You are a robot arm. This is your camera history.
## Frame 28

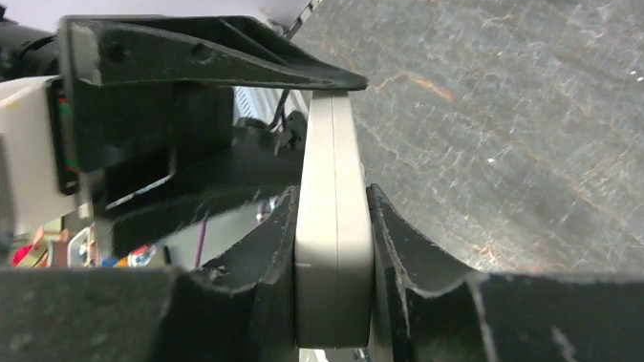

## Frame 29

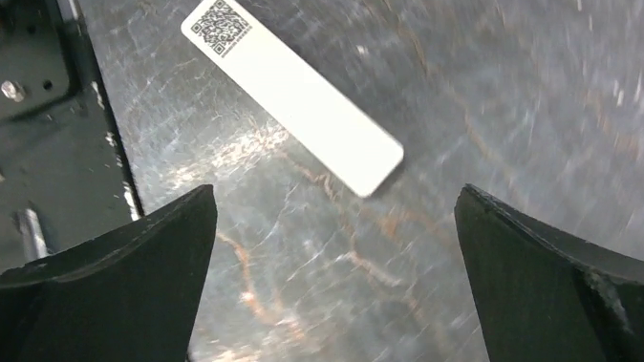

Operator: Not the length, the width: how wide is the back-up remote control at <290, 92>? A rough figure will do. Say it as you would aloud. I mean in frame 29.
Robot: Thirty-five millimetres
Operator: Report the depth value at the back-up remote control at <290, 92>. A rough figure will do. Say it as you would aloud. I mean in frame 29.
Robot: Two hundred thirty millimetres
